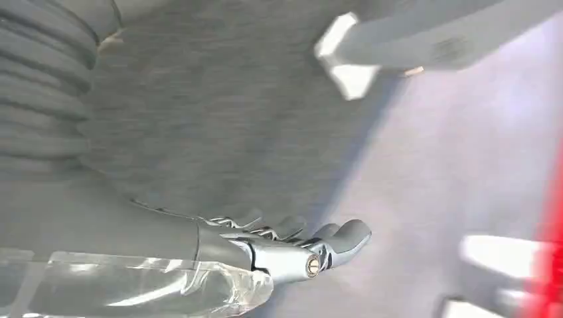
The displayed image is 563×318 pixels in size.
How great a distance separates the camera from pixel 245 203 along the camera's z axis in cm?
116.6

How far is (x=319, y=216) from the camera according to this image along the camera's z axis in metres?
1.378
